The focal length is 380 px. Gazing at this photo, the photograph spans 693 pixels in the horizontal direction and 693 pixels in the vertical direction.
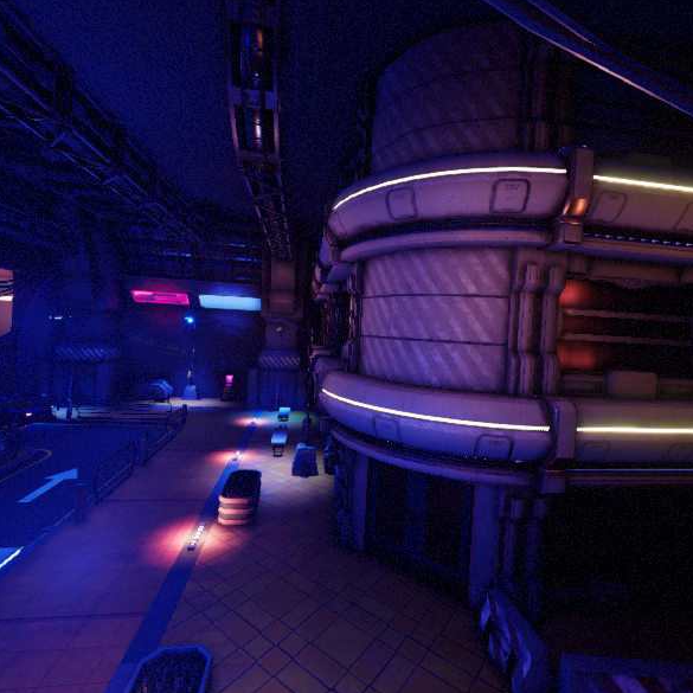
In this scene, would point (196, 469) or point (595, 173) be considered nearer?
point (595, 173)

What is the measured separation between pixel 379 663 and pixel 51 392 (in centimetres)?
2652

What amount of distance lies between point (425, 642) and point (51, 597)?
300 inches

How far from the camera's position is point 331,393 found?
370 inches

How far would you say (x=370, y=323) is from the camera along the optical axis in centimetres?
962

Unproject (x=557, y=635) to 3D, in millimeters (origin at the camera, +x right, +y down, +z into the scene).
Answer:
(4206, 5741, 7584)

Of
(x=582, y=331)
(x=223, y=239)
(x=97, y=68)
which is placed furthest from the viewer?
(x=223, y=239)

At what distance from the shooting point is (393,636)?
7418 millimetres

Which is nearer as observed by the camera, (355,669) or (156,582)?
(355,669)

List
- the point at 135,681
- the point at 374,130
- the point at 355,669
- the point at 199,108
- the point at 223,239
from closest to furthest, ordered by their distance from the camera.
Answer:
1. the point at 135,681
2. the point at 355,669
3. the point at 374,130
4. the point at 199,108
5. the point at 223,239

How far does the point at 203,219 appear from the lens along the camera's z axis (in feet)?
65.5

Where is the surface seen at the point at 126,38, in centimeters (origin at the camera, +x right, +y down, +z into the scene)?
(-541, -759, 928)

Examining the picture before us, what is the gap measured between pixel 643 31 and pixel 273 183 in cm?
958

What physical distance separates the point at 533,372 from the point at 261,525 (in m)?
8.66

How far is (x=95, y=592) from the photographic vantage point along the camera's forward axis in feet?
27.2

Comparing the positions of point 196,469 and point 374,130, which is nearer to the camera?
point 374,130

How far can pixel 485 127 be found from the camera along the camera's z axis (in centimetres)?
772

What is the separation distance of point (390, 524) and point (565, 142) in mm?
9455

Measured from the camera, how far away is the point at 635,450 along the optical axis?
7200 millimetres

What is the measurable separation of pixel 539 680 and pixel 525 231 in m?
7.61

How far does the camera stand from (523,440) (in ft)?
22.5

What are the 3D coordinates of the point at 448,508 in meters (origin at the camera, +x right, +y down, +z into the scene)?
(2.35, 3.70, 8.71)

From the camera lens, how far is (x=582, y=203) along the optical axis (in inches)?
263
